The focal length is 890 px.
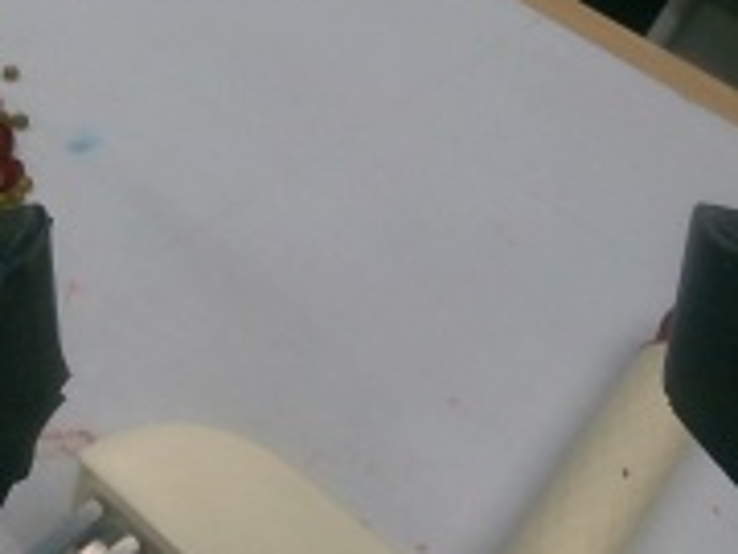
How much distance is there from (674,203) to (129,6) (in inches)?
8.83

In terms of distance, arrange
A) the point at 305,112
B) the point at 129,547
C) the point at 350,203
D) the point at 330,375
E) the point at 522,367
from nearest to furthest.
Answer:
the point at 129,547, the point at 330,375, the point at 522,367, the point at 350,203, the point at 305,112

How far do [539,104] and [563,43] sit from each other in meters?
0.070

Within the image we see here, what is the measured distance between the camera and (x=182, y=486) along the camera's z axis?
0.588 ft

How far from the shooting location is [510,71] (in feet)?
1.291

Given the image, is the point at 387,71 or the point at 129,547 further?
the point at 387,71

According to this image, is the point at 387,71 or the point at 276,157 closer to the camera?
the point at 276,157

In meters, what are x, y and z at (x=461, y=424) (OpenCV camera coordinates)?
(0.023, 0.038, 0.235)

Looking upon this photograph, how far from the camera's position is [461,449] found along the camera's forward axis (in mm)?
229

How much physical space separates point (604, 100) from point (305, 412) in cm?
24.8

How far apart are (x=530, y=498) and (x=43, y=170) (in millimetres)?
158

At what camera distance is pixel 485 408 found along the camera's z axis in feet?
0.796

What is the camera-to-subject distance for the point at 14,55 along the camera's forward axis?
0.279 m

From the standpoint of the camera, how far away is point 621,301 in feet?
0.987

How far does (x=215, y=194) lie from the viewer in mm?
265

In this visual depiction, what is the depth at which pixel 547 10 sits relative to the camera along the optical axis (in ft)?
1.675

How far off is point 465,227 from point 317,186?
5.1 cm

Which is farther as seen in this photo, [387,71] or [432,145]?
[387,71]

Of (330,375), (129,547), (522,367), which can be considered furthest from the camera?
(522,367)

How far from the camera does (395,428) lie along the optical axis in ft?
0.742

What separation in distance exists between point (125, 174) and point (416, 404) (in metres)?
0.107

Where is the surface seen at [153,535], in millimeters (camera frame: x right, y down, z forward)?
(-41, 49, 169)

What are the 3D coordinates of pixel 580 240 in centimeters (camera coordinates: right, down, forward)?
(7.3, -1.3, 31.7)
